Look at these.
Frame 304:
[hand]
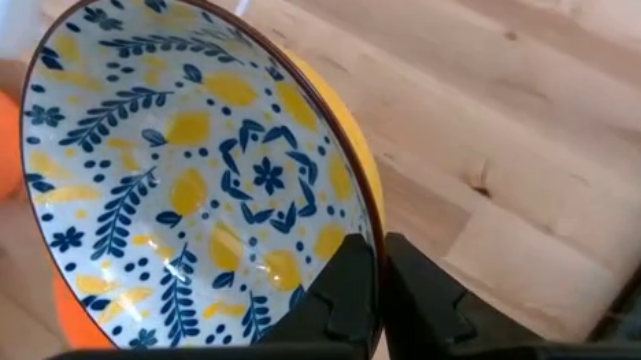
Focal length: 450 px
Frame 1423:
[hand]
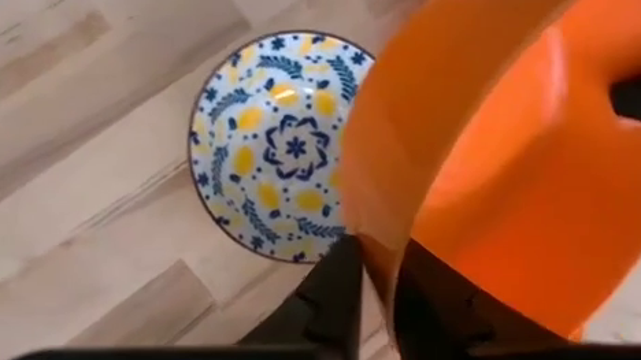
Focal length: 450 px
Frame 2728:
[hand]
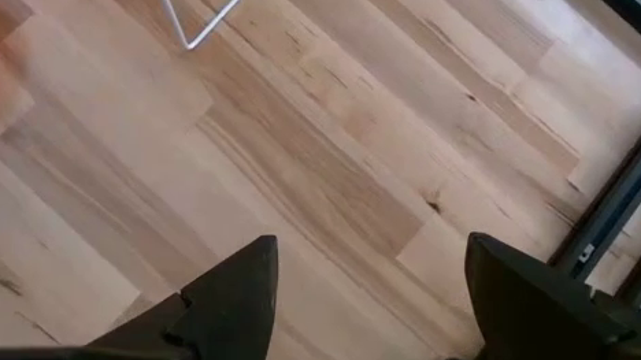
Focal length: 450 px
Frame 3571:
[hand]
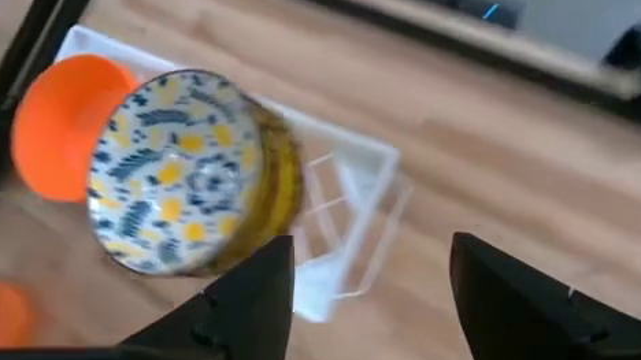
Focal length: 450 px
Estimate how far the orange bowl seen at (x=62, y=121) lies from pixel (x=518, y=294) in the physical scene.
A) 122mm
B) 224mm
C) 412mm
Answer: C
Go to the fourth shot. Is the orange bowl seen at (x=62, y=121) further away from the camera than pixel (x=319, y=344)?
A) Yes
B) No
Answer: B
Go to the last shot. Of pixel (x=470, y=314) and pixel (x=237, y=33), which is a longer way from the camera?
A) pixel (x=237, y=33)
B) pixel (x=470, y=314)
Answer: A
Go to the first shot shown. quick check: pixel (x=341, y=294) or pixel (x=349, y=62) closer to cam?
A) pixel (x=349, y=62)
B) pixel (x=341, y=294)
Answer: B
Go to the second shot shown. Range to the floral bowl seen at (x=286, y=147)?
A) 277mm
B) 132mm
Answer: A
